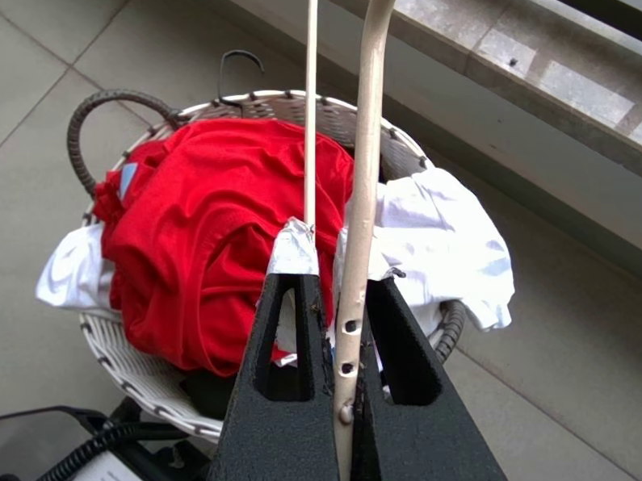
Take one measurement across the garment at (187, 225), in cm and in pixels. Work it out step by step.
Physical size ~ 21.6 cm
Opposite edges: (138, 348), (232, 118)
Size in the image = sqrt((232 - 138)**2 + (348 - 118)**2) = 248 px
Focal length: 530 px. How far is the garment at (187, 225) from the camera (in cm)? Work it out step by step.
Depth = focal length * physical size / size in the image = 530 * 21.6 / 248 = 46.2 cm
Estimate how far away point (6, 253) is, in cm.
92.8
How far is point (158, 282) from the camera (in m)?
0.41
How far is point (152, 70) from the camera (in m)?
0.97
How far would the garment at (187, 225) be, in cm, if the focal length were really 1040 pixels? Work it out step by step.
Depth = focal length * physical size / size in the image = 1040 * 21.6 / 248 = 90.6 cm
